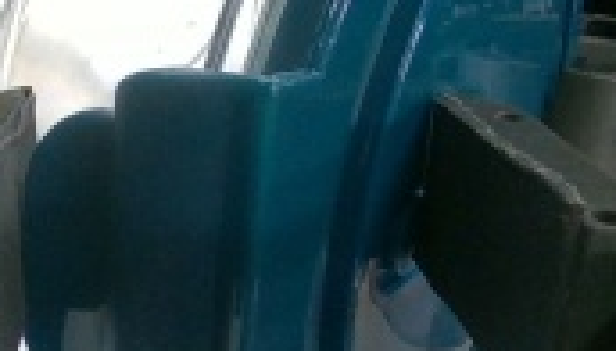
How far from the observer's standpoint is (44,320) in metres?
0.105

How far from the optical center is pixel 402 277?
0.136 m

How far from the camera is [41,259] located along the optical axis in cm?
10.1

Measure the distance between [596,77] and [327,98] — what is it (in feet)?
0.335

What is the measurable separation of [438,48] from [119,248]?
6.1cm

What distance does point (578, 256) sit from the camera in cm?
8.5

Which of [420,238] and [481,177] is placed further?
[420,238]

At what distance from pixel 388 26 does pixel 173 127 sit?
35mm

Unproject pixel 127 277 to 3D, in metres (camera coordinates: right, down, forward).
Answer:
(-0.021, 0.012, 0.089)

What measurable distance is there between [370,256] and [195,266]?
0.110 feet

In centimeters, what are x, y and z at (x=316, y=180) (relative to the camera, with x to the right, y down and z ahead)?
(0.1, 0.1, 9.4)

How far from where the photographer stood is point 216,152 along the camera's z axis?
3.28 inches

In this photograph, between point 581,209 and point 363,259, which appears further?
point 363,259

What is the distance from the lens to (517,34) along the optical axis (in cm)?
17.8

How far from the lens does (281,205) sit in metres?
0.088

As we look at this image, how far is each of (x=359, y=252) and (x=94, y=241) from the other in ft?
0.114

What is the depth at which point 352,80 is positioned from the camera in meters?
0.097

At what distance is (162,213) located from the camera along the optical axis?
8.6 centimetres

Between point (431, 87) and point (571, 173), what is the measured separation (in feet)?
0.125

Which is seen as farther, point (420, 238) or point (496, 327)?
point (420, 238)

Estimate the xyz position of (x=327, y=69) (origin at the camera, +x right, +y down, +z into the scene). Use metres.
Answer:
(0.002, -0.012, 0.091)
